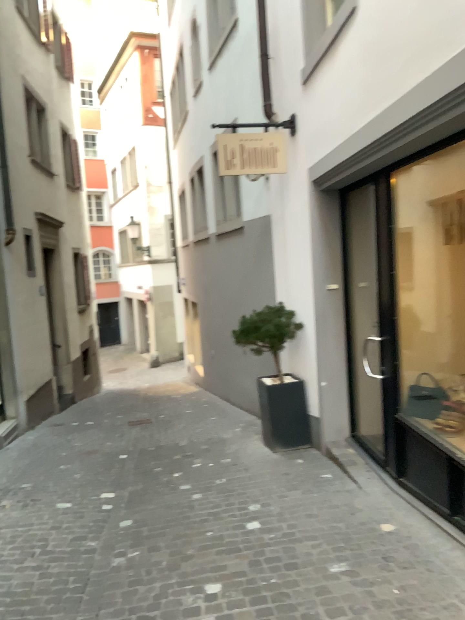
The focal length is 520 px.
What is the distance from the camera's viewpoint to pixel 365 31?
3.56 m

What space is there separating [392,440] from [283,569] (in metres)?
1.69

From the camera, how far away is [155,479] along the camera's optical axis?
4457mm

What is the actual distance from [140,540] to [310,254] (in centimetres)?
279

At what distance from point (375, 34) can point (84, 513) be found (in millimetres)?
3840

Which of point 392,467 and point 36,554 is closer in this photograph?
point 36,554

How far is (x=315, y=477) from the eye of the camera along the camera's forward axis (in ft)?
13.6

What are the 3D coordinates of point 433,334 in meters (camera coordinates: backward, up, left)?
(-3.72, -0.22, -1.45)

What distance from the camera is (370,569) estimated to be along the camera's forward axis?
2627 millimetres

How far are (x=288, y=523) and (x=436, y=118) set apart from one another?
256cm

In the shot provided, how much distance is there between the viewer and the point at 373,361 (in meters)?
4.69

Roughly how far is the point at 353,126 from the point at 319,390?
2.37 m

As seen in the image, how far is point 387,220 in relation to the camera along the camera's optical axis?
145 inches

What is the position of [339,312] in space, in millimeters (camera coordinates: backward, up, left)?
(-4828, -86, -1000)

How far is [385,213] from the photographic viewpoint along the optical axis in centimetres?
372

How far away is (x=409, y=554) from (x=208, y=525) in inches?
50.1

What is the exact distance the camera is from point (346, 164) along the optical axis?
4.17m

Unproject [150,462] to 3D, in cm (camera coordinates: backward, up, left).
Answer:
(-498, -153, 78)

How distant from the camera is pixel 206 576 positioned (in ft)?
8.93
